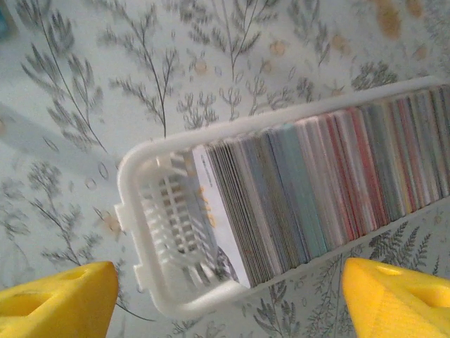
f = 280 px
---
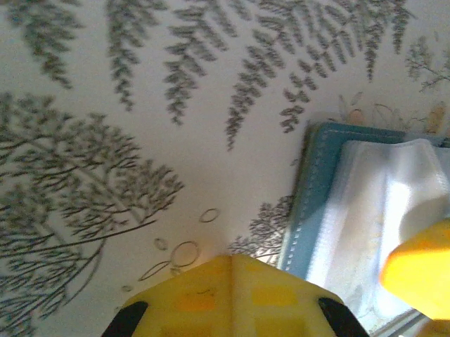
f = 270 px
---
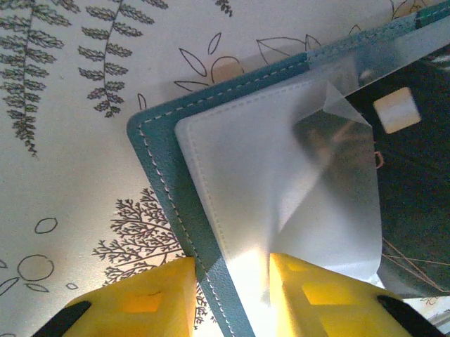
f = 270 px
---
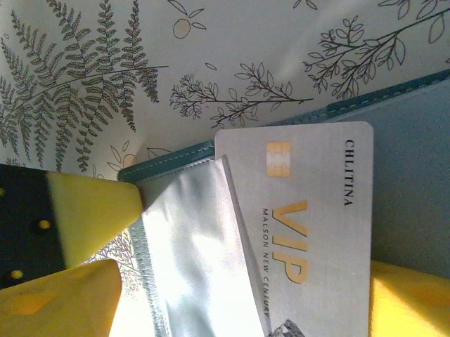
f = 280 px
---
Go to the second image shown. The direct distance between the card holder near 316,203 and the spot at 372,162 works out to 33 millimeters.
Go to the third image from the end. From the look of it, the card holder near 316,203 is 102 millimeters from the camera.
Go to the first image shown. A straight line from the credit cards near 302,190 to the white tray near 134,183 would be 97 millimeters long.
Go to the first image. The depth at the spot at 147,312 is 191 millimeters.
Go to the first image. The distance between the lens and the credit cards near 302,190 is 164 millimeters.
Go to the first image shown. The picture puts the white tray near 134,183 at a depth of 147 millimeters.
